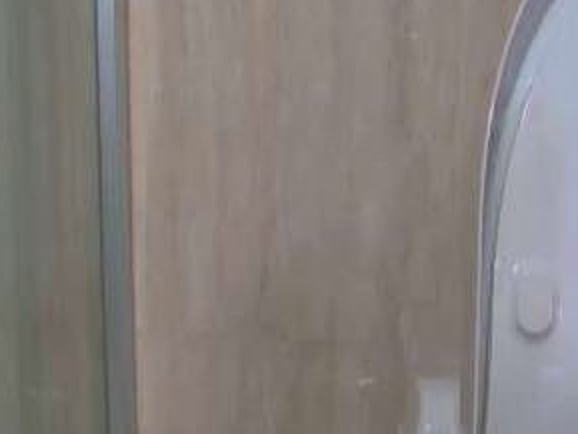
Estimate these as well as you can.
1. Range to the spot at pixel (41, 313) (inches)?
Around 32.2 inches
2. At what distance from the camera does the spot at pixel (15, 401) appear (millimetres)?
Around 788 millimetres
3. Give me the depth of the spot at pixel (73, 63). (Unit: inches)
Around 32.4 inches
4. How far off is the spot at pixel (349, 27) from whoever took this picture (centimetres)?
Around 84.0 centimetres
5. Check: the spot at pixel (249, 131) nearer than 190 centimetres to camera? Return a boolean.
True
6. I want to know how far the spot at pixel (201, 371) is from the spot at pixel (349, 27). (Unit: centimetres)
Around 39.9 centimetres
